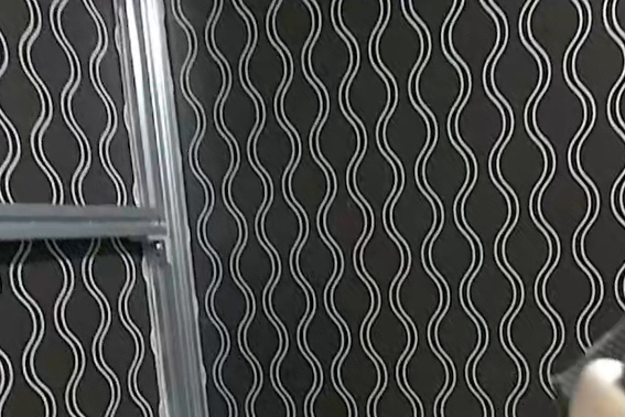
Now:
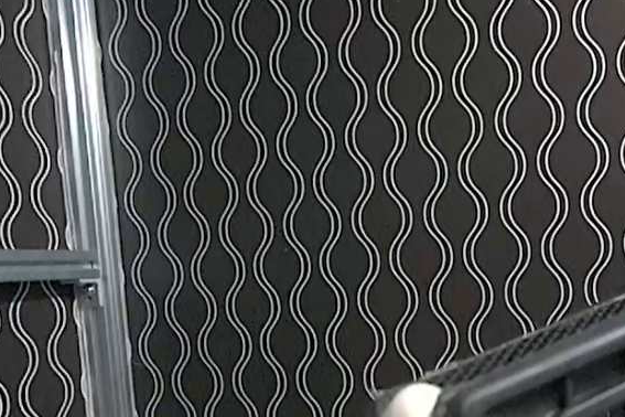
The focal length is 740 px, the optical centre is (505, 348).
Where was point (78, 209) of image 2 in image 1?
[145, 165]
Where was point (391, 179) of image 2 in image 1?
[456, 129]
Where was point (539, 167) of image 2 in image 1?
[609, 113]
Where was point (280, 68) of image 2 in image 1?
[341, 17]
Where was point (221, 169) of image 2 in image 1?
[284, 124]
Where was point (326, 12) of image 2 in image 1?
out of view
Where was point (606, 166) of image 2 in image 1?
out of view
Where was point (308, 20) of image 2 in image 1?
out of view
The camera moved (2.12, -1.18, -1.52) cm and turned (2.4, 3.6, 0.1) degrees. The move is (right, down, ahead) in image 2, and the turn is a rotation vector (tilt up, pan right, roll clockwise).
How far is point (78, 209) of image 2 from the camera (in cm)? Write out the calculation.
In image 1: (145, 165)
Lens distortion: small, but non-square pixels can throw off triangulation
Depth by eye ≈ 85.4 cm
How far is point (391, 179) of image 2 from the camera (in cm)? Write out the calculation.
In image 1: (456, 129)
Lens distortion: small, but non-square pixels can throw off triangulation
Depth by eye ≈ 78.2 cm
